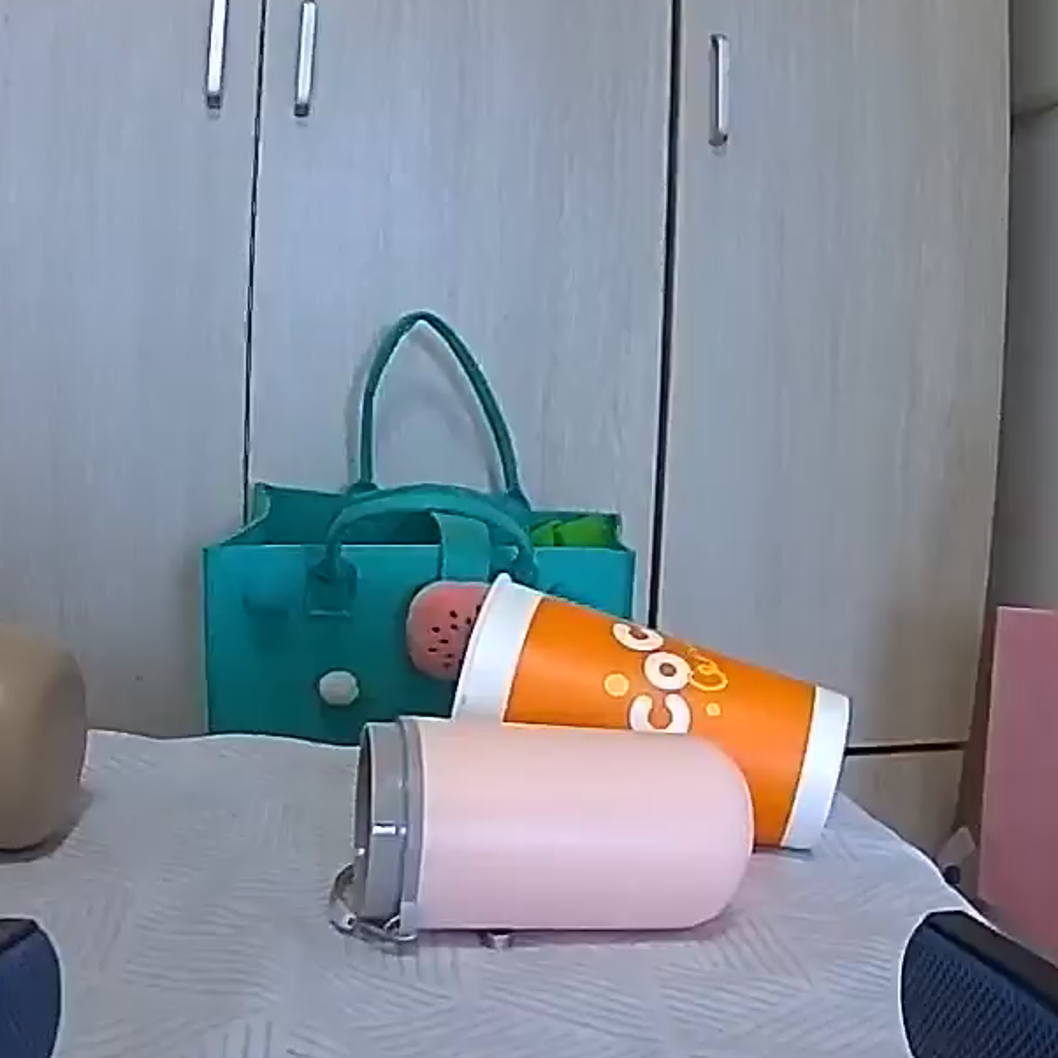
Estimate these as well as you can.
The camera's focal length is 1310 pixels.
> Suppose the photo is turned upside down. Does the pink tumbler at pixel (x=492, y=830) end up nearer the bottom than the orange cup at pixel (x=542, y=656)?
no
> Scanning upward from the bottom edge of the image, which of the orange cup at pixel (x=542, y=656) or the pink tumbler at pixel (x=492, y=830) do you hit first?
the pink tumbler
